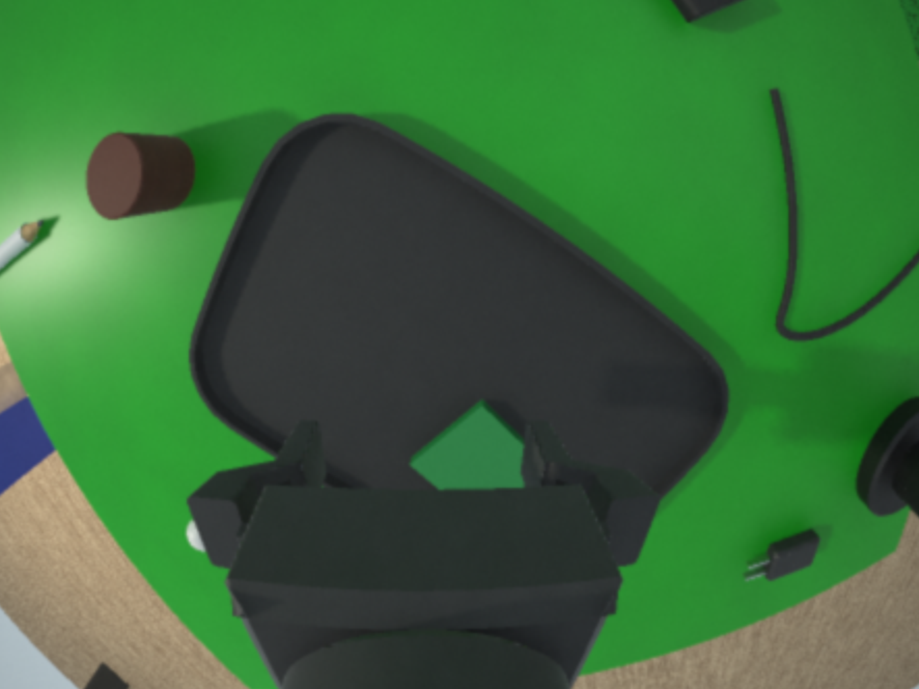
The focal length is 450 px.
What's the lateral misalignment of the cylinder seen at [140, 175] relative to the jaws? Give it in centimeters. Roughly is fine.
=> left 12
How far does the hand have to reach forward to get level with the tile seen at [474, 453]? Give it in centimeters. Roughly is fine.
=> 6
how much further does the gripper need to advance to be level with the charger seen at [785, 557]
Give it in centimeters. Roughly is fine.
=> 2
What side-to-side motion aligns the claw with the marker seen at [5, 254]? Give it in centimeters. Roughly is fine.
=> left 29
What left-right shift would put the TCP in line with the charger seen at [785, 557]? Give it in centimeters. Roughly is fine.
=> right 24
How far left/right must the TCP travel to sit in line with the point at [110, 418]? Give it in centimeters. Roughly is fine.
=> left 22
8 centimeters forward along the gripper axis — would that still leave it short of the cylinder seen at [140, 175]? Return a boolean.
=> False
